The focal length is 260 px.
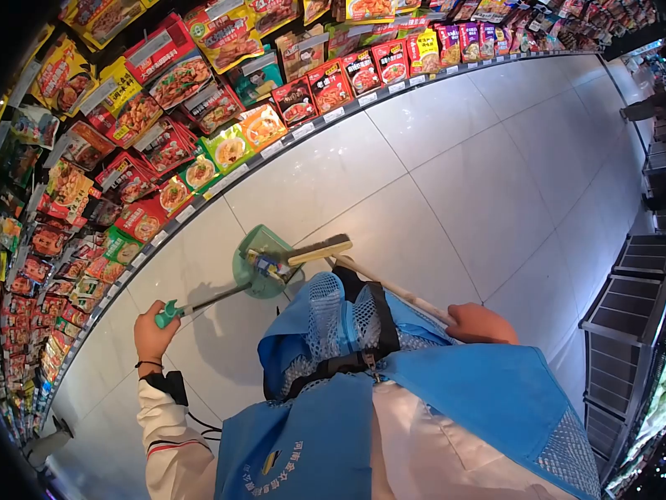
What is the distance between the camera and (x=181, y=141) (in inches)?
27.30

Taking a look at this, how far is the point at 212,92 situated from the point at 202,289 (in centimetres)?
87.0

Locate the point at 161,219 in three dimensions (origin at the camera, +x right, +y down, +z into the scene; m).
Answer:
(-0.730, -0.133, 0.903)

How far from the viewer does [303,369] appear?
317 millimetres

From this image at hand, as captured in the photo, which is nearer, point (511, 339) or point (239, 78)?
point (511, 339)

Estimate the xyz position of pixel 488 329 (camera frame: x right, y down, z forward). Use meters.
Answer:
(0.229, 0.117, 0.315)

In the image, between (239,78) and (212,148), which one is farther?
(212,148)

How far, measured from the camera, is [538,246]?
1.175 m

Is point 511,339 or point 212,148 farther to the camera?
point 212,148

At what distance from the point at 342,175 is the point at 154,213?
0.868m

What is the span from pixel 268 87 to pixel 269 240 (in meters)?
0.651

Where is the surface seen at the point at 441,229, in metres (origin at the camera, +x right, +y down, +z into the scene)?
(0.523, -0.101, 1.166)

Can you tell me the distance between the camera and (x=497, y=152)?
3.885 ft

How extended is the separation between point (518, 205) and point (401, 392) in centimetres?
148.8

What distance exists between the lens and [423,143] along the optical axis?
3.857ft

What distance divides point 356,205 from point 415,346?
36.55 inches

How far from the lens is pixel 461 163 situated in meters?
1.170

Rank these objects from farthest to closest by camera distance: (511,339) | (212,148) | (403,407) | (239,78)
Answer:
(212,148)
(239,78)
(511,339)
(403,407)

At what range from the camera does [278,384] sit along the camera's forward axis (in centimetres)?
33.2

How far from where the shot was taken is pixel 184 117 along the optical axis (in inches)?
27.38

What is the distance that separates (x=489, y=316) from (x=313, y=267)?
2.743 feet

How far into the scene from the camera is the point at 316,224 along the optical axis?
1.174 m

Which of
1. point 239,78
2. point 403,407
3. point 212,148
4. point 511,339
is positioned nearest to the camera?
point 403,407
